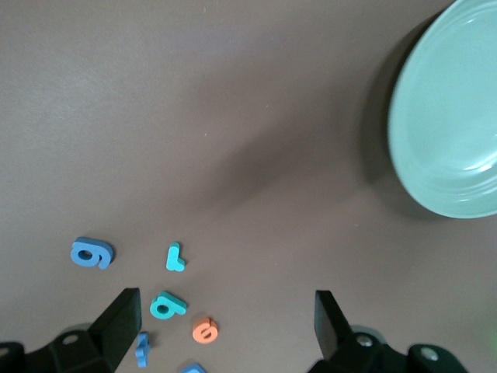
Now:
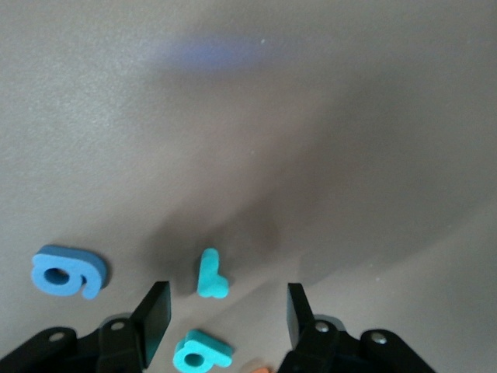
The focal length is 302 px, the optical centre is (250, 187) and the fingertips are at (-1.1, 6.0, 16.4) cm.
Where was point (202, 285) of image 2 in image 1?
[169, 263]
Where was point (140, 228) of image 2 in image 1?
[135, 223]
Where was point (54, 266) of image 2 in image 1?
[84, 249]
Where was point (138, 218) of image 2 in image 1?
[135, 216]
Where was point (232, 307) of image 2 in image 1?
[187, 277]
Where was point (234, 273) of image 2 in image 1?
[190, 255]
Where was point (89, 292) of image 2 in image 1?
[103, 265]
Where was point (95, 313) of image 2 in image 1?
[105, 278]
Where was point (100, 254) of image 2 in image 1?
[111, 243]
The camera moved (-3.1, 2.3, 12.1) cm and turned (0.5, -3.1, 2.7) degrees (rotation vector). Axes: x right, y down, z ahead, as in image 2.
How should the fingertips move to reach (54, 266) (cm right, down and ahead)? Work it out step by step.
Same point in image 1: (84, 249)
Lens distortion: small
Without the rotation = (84, 249) rotated by (-0.5, 3.1, -2.7) degrees = (107, 257)
Shift in x = 107 - 54 = 53 px
Pixels from centre = 107 - 250 = -143 px
Depth = (focal length * move right - pixels from centre * move ahead) / shift = (302 * (-3.1) - (-143) * 12.1) / 53 = (-936.2 - (-1730.3)) / 53 = 794.1 / 53 = 15.0 cm
Right of the camera: about -9.9 cm
Down from the camera: about 4.0 cm
Offset = (right, down, depth) - fingertips = (-9.9, 4.0, 15.0) - (-1.1, 6.0, 16.4) = (-8.8, -2.0, -1.4) cm
Between the fingers? no
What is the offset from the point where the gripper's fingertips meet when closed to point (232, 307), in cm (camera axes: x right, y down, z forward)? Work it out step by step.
Same point in image 1: (187, 277)
Lens distortion: small
Without the rotation = (187, 277) rotated by (-0.5, 3.1, -2.7) degrees = (208, 281)
Shift in y = 281 - 307 = -26 px
Pixels from centre = 281 - 187 = 94 px
Depth = (focal length * move down - pixels from centre * move ahead) / shift = (302 * 2.3 - 94 * 12.1) / (-26) = (694.6 - 1137.4) / (-26) = -442.8 / (-26) = 17.0 cm
Right of the camera = (x - centre x) * depth / focal length = (232 - 250) * 17.0 / 302 = -1.0 cm
Down from the camera = (y - centre y) * depth / focal length = (307 - 187) * 17.0 / 302 = 6.8 cm
Offset = (right, down, depth) - fingertips = (-1.0, 6.8, 17.0) - (-1.1, 6.0, 16.4) = (0.1, 0.8, 0.6) cm
Between the fingers? maybe
